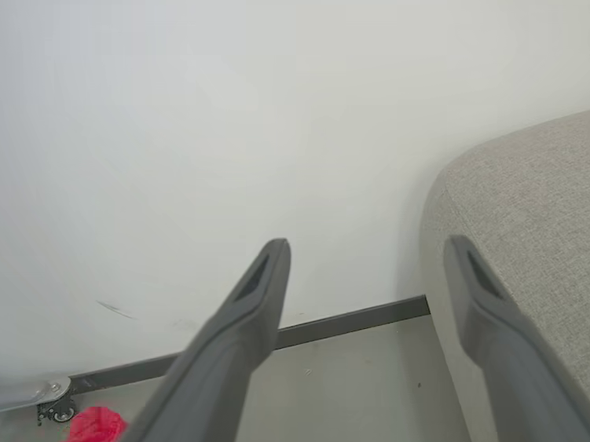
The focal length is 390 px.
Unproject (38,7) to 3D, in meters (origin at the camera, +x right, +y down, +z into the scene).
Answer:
(-0.253, -0.212, 0.415)

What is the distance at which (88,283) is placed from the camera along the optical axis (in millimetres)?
625

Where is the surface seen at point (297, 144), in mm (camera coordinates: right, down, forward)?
(5, -94, 480)

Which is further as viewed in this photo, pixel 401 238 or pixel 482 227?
pixel 401 238

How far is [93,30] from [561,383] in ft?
1.619

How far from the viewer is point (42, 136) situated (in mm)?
494

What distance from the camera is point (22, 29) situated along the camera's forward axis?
42.8cm

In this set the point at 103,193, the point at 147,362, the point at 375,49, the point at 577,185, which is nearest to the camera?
the point at 577,185

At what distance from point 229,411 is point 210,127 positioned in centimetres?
43.7

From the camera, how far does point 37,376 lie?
2.452ft

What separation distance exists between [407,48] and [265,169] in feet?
0.718

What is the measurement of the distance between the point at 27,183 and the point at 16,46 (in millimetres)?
170

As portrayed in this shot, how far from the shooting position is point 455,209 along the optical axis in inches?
13.16

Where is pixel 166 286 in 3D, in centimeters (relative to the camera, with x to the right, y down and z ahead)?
(-19.5, 10.0, 62.5)

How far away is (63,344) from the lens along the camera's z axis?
27.75 inches

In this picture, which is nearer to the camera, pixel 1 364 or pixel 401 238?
pixel 401 238

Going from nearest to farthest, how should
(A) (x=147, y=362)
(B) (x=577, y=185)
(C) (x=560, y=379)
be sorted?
(C) (x=560, y=379) < (B) (x=577, y=185) < (A) (x=147, y=362)

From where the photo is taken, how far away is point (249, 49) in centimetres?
42.2

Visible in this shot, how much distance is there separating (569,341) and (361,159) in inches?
13.17

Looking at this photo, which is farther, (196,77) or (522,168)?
(196,77)

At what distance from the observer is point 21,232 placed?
1.892 ft

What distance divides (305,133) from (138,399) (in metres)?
0.558

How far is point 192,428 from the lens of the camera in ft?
0.207
